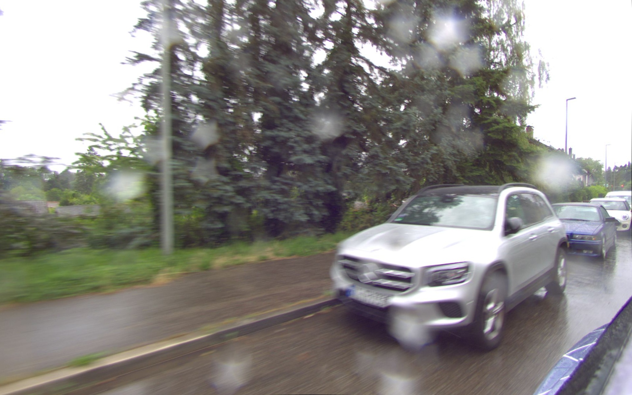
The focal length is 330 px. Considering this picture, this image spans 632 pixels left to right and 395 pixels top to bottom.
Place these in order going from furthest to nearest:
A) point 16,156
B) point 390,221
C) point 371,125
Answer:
1. point 371,125
2. point 16,156
3. point 390,221

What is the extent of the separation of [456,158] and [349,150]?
523 centimetres

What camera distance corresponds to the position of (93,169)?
14.8 metres

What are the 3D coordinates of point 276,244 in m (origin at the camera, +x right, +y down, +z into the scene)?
(-0.84, 1.14, 7.69)

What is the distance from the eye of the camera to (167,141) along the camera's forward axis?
703cm

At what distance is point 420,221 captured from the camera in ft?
14.0

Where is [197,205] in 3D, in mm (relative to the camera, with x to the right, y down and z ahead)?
(-2322, 231, 6618)

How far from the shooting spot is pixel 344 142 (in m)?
10.7

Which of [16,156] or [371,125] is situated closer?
[16,156]

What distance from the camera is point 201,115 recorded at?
7.54 m

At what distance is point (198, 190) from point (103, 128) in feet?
35.0

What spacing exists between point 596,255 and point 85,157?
18059mm

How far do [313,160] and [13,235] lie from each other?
266 inches

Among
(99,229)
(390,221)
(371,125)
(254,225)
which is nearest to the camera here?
(390,221)

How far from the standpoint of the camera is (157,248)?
228 inches

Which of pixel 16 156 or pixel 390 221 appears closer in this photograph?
pixel 390 221

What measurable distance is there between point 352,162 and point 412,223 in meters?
5.60

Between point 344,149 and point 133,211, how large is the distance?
20.2ft

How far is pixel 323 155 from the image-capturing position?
9.41m

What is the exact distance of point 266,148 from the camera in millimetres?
8521

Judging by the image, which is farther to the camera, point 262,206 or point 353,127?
point 353,127

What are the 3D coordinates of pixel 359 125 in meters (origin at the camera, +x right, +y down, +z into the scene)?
(1.38, -1.90, 9.47)

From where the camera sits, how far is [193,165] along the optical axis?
24.0 ft
